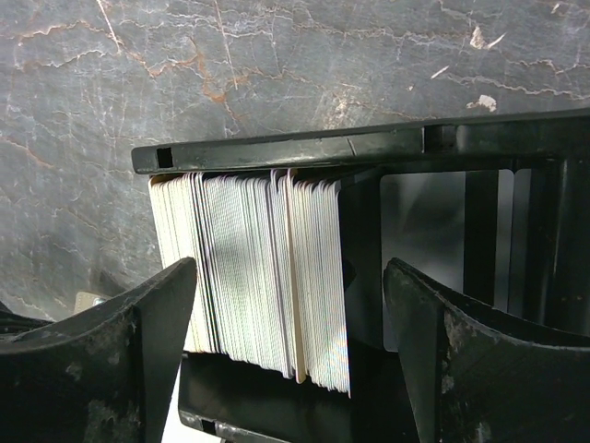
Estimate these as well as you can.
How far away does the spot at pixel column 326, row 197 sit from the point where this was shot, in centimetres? Its depth is about 12.7 centimetres.
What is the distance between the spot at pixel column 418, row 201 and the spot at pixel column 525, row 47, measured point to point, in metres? It's about 0.072 metres.
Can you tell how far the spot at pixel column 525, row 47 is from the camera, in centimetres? 13.9 centimetres.
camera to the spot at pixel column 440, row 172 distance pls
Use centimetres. That's 15.5 centimetres.
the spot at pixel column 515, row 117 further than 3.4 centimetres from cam yes
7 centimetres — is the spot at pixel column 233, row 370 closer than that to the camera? no
